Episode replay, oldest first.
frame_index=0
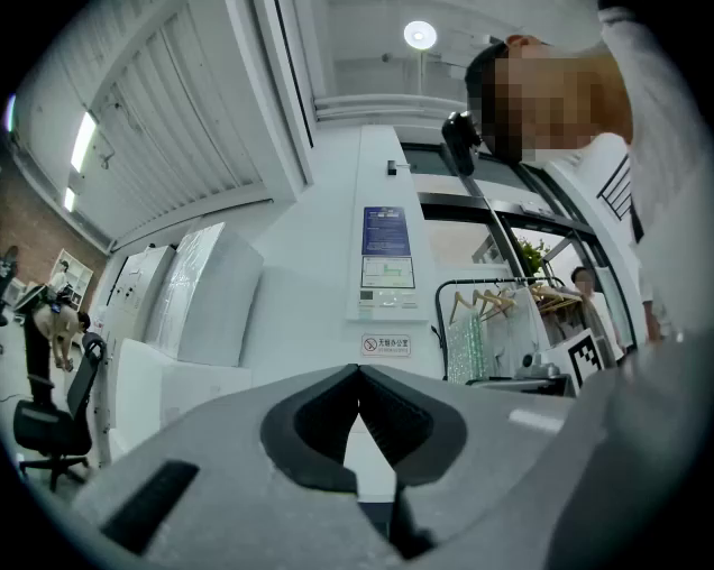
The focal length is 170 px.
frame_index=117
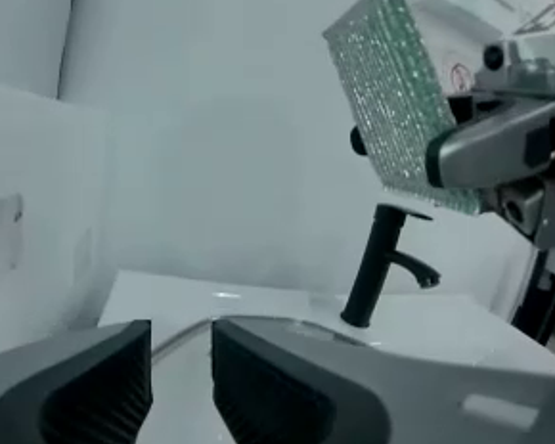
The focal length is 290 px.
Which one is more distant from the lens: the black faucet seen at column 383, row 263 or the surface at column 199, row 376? the black faucet seen at column 383, row 263
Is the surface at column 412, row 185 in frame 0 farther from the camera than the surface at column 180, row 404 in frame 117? yes
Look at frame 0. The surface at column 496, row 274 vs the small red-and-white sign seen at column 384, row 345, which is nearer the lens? the small red-and-white sign seen at column 384, row 345
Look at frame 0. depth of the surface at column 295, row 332 around 2.9ft
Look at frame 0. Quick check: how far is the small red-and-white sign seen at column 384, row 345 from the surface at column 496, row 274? around 4.2ft
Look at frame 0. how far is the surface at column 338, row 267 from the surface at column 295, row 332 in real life around 1.5ft
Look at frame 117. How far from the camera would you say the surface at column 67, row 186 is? around 0.8ft
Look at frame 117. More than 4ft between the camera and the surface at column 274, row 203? no
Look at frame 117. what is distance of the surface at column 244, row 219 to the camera around 1.5ft
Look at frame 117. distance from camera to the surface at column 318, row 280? around 1.7ft
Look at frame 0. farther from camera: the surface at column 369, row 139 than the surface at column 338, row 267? yes
